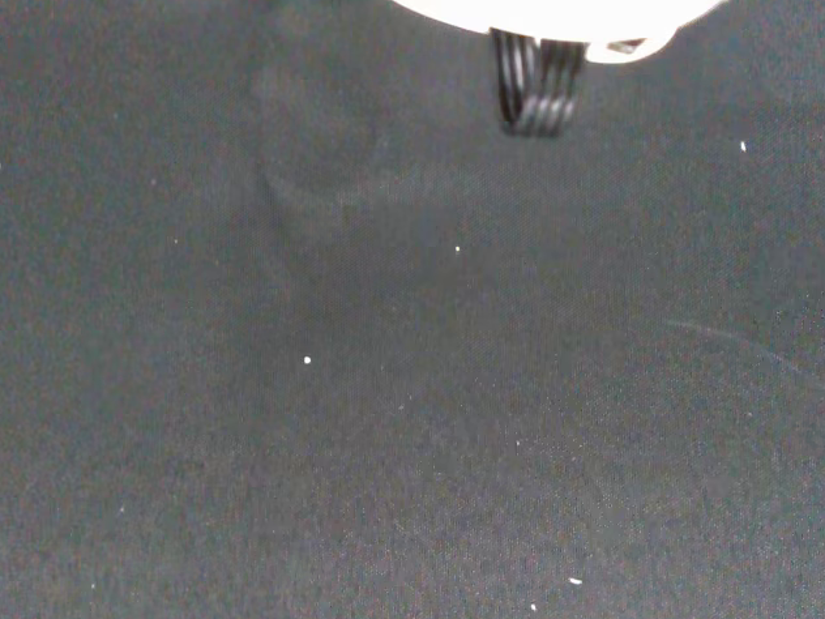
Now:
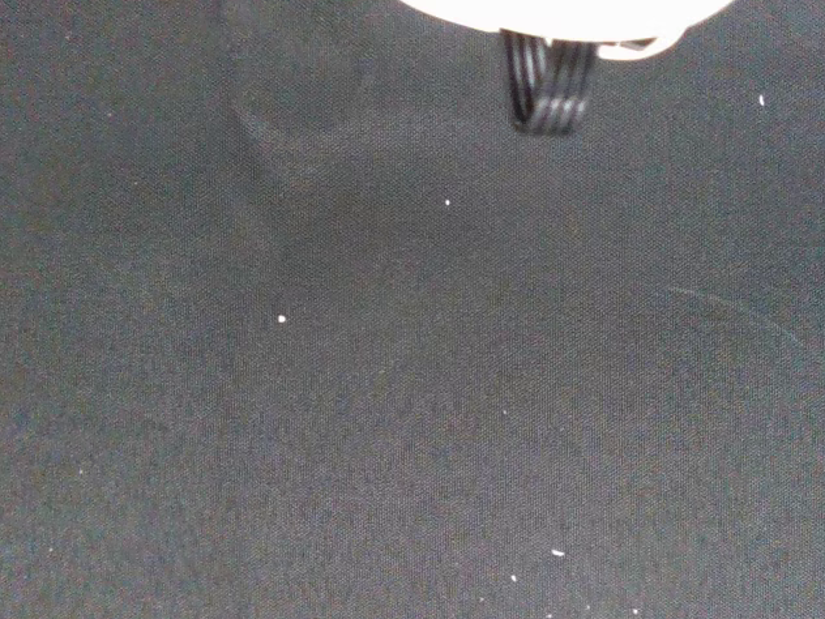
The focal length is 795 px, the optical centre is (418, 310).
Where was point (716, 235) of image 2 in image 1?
[708, 271]
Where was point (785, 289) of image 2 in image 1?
[778, 320]
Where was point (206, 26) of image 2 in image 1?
[238, 102]
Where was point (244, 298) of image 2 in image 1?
[273, 342]
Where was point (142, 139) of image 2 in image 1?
[182, 202]
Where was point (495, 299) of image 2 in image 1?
[505, 337]
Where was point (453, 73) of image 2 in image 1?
[459, 134]
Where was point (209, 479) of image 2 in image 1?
[241, 515]
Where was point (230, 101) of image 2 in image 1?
[259, 165]
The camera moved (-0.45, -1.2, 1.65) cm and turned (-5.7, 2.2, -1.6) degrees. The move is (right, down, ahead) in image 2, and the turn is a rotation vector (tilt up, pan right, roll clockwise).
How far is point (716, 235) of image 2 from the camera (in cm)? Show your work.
Same point in image 1: (708, 271)
Lens distortion: small
With the camera's turn undone = (708, 271) rotated by (5.7, -2.2, 1.6) degrees = (678, 200)
Shift in x = 678 - 716 = -38 px
Pixels from centre = 678 - 418 = 260 px
Depth = (focal length * move right - pixels from centre * move ahead) / shift = (795 * (-0.45) - 260 * 1.65) / (-38) = (-357.75 - 429) / (-38) = -786.75 / (-38) = 20.7 cm
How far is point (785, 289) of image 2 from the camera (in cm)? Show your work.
Same point in image 1: (778, 320)
Lens distortion: small
With the camera's turn undone = (778, 320) rotated by (5.7, -2.2, 1.6) degrees = (744, 251)
Shift in x = 744 - 785 = -41 px
Pixels from centre = 744 - 418 = 326 px
Depth = (focal length * move right - pixels from centre * move ahead) / shift = (795 * (-0.45) - 326 * 1.65) / (-41) = (-357.75 - 537.9) / (-41) = -895.65 / (-41) = 21.8 cm
